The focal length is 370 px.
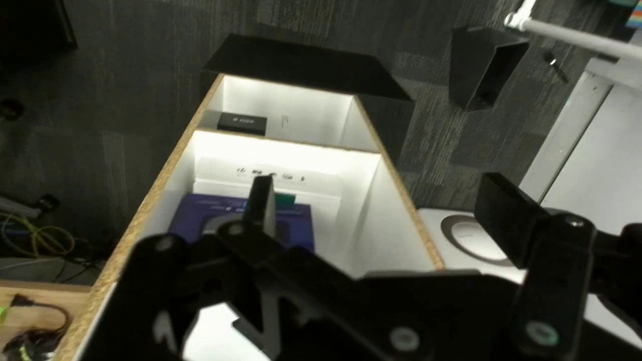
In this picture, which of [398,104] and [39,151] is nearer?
[398,104]

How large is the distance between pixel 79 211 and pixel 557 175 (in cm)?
244.3

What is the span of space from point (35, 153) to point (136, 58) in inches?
27.14

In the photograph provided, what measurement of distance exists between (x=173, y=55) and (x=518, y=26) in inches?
56.43

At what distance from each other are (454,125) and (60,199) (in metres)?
1.951

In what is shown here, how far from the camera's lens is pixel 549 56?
162.0 cm

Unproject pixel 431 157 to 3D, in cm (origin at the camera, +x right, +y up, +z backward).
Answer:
(54.2, 11.9, -183.3)

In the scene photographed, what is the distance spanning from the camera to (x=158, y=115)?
5.374 feet

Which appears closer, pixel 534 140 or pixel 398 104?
pixel 398 104

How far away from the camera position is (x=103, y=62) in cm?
152.7

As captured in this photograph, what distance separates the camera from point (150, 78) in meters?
1.564

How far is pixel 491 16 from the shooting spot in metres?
1.508

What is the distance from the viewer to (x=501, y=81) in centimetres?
152.0

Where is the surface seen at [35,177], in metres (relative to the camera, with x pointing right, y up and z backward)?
(-1.365, 0.021, -1.753)

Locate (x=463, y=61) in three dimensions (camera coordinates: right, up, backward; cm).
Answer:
(58.9, 50.5, -154.4)

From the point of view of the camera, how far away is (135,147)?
5.586 feet

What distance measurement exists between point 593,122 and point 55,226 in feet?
8.804

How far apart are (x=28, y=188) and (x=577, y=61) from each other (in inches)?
104.10

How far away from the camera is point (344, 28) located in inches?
59.42

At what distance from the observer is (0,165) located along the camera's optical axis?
1712 mm
